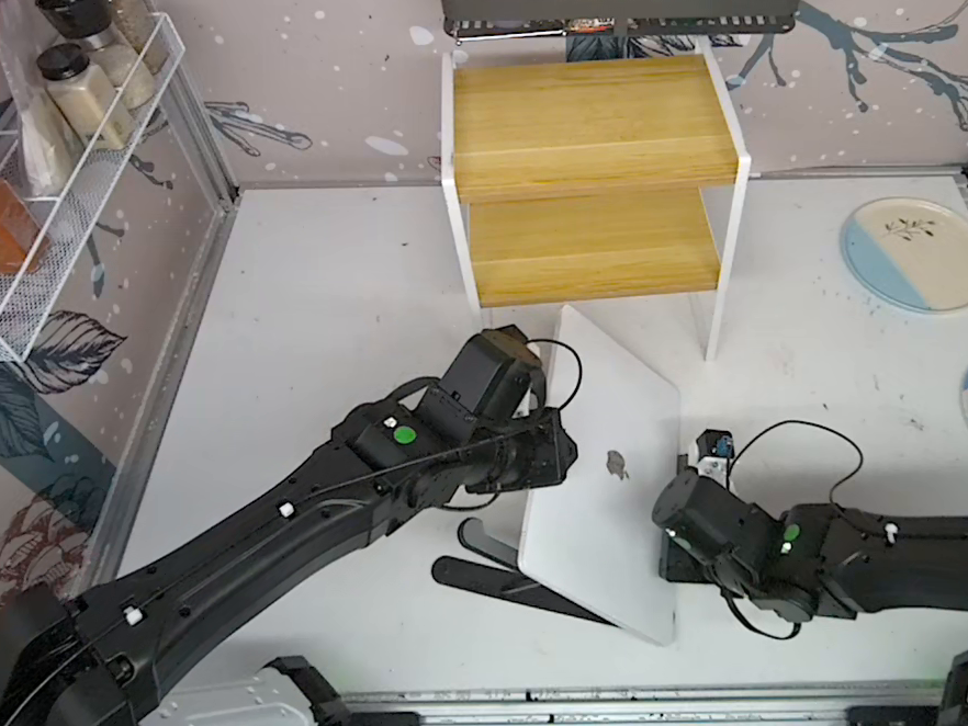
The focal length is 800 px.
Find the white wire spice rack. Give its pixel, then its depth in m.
(7, 268), 0.673 m
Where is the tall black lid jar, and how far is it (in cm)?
(78, 10), 78.9 cm
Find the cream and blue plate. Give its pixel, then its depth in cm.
(915, 254), 114.3 cm
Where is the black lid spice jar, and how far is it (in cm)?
(78, 88), 76.9 cm
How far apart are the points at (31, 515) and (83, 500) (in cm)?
9.2
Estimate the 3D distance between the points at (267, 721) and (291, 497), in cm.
21.5
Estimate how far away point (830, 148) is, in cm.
126.9
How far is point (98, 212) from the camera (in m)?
0.77
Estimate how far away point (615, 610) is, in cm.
73.9
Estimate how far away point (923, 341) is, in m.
1.06
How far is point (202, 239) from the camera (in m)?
1.24
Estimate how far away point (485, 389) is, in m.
0.60
